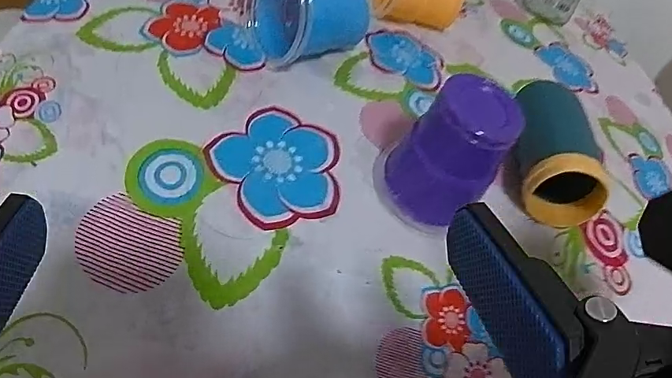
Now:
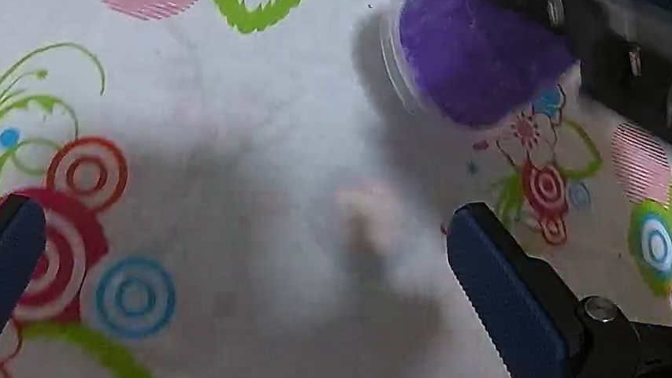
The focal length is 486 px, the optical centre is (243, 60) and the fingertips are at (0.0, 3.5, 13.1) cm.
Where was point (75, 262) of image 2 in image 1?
out of view
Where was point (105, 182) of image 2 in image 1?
out of view
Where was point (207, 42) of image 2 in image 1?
[180, 318]
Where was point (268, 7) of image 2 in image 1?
[239, 279]
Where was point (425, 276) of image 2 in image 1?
out of view
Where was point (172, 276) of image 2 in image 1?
out of view
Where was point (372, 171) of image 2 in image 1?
out of view
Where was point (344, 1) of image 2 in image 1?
[313, 266]
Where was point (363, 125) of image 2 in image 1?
out of view
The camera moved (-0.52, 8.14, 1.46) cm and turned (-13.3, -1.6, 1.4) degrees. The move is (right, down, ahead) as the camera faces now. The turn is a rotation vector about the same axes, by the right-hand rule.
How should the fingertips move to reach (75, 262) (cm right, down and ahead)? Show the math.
Match in image 1: out of view, so can't triangulate
Estimated depth ≈ 14.9 cm
Right of the camera ≈ -5.8 cm
Down from the camera ≈ 6.9 cm
Offset = (right, down, depth) − fingertips = (-5.8, 6.9, 14.9) − (0.0, 3.5, 13.1) = (-5.8, 3.4, 1.8) cm
Would closing now pinch that exact spot? no
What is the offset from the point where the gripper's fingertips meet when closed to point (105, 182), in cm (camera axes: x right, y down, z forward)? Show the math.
Match in image 1: out of view, so can't triangulate
Estimated depth ≈ 17.0 cm
Right of the camera ≈ -5.1 cm
Down from the camera ≈ 4.5 cm
Offset = (right, down, depth) − fingertips = (-5.1, 4.5, 17.0) − (0.0, 3.5, 13.1) = (-5.1, 1.0, 3.9) cm
Would closing now pinch that exact spot? no
